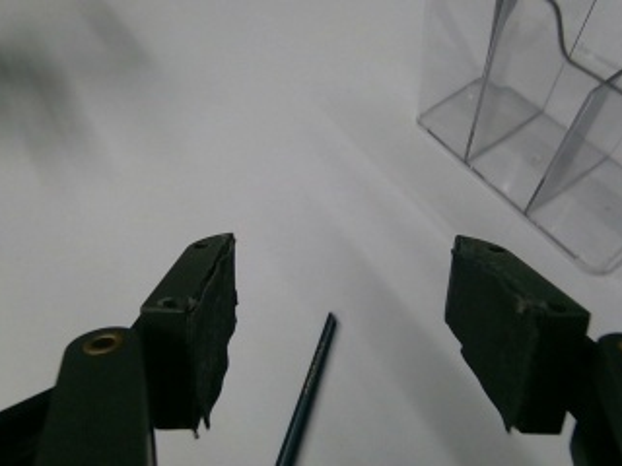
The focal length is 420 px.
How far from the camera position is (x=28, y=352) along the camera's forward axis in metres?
0.220

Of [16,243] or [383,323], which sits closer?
[383,323]

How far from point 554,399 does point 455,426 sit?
0.379ft

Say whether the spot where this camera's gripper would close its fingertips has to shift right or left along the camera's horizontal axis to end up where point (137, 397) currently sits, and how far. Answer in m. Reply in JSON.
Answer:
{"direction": "left", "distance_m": 0.029}

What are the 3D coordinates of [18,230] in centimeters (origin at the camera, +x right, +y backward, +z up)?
(-18.6, -26.2, 0.2)

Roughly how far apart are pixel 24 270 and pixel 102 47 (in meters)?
0.198

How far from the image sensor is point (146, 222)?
0.248 metres

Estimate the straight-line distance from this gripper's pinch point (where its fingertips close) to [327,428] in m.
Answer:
0.102

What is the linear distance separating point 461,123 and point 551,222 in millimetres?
63

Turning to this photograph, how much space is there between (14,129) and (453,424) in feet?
1.144

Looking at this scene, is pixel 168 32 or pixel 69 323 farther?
pixel 168 32

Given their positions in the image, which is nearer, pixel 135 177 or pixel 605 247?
pixel 605 247

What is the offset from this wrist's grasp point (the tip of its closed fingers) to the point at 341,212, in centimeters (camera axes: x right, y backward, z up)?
(1.0, -11.6, 1.7)

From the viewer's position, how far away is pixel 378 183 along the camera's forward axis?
9.19 inches

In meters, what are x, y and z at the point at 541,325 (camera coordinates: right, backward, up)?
(0.036, -0.067, -0.015)

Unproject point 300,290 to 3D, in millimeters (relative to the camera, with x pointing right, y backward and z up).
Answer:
(-5, -211, -29)

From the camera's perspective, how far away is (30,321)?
0.229 metres

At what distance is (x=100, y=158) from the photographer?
28.0 cm

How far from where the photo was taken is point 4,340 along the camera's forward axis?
226 millimetres

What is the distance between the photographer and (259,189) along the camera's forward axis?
245mm

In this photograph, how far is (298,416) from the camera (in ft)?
0.595

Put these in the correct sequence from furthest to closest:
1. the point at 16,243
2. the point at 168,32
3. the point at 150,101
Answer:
the point at 168,32
the point at 150,101
the point at 16,243

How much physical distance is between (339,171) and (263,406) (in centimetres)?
13.0

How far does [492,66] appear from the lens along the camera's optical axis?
0.172 meters

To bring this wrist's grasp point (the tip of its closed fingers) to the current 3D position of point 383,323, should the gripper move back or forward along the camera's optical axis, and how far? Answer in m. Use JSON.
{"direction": "forward", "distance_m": 0.084}

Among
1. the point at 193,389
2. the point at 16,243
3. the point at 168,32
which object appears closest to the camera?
the point at 193,389

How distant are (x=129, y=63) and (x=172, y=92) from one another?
0.058 metres
